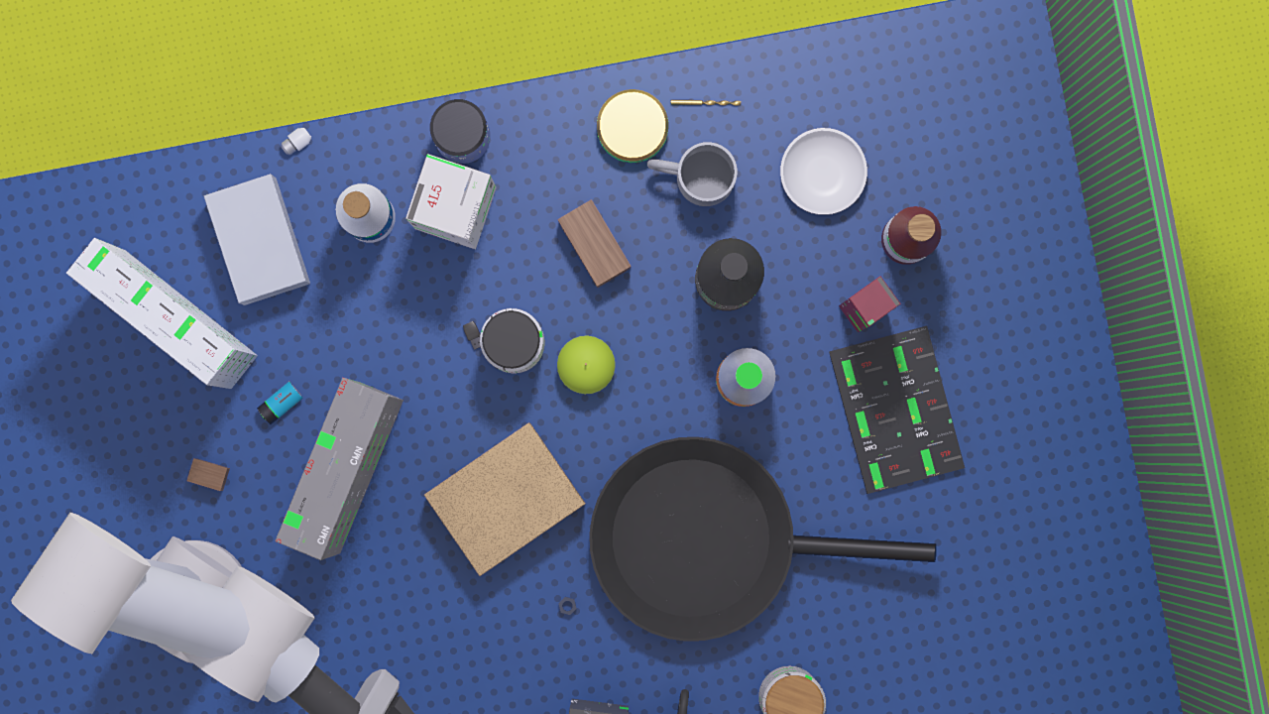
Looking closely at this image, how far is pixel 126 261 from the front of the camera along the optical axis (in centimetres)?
421.7

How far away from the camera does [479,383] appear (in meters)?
4.434

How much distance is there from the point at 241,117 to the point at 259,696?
1316mm

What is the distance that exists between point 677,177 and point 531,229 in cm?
18.7

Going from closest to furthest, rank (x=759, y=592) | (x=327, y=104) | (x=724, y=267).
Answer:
1. (x=724, y=267)
2. (x=759, y=592)
3. (x=327, y=104)

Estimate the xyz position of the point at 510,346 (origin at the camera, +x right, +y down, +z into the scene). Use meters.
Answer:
(-0.143, -0.012, 4.310)

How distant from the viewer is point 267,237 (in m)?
4.369

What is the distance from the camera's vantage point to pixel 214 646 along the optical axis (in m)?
3.953

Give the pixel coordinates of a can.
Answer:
(460, 131)

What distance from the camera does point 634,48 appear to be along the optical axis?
5.125 metres

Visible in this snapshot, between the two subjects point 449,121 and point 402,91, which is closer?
point 449,121

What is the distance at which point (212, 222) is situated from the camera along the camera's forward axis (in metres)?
4.370

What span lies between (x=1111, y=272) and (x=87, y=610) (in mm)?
1270

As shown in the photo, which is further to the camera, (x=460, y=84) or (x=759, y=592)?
(x=460, y=84)

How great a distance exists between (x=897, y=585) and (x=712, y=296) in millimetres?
446

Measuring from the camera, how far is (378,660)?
174.23 inches

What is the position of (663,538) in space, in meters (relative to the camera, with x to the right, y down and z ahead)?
(0.035, 0.215, 4.426)

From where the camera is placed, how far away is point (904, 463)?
4.419 meters
